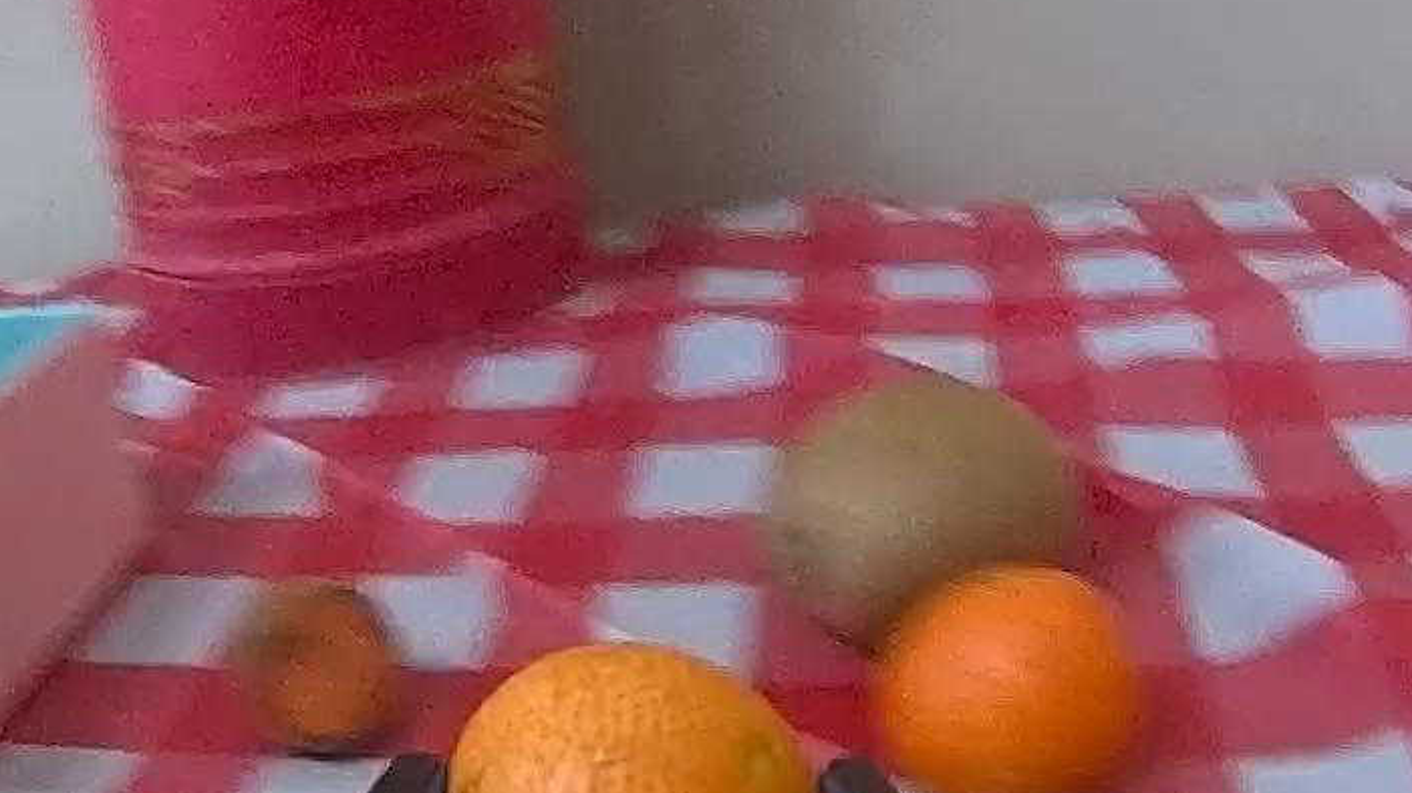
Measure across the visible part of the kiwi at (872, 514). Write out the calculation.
True size ≈ 5.5 cm
Edges: (767, 560), (1052, 437)
Size in the image = √((1052 − 767)² + (560 − 437)²) = 310 px
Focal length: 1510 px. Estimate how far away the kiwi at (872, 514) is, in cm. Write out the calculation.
Depth = focal length × true size / size in the image = 1510 × 5.5 / 310 = 26.8 cm
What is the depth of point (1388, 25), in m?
0.476
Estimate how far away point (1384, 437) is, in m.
0.311
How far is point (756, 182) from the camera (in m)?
0.537
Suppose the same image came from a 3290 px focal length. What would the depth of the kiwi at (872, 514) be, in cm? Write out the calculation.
Depth = focal length × true size / size in the image = 3290 × 5.5 / 310 = 58.4 cm
